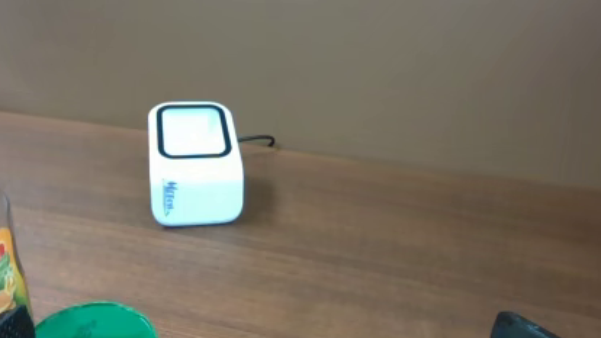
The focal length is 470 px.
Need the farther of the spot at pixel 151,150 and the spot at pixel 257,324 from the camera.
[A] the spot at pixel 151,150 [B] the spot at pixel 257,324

A

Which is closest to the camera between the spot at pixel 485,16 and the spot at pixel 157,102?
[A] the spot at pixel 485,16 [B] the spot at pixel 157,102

A

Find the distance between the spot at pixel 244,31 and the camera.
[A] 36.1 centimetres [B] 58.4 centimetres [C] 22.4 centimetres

B

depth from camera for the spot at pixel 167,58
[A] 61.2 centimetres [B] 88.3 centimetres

A

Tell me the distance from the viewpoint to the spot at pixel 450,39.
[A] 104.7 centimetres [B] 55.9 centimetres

B

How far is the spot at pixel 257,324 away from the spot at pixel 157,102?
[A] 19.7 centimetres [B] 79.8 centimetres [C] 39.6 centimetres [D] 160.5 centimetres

C

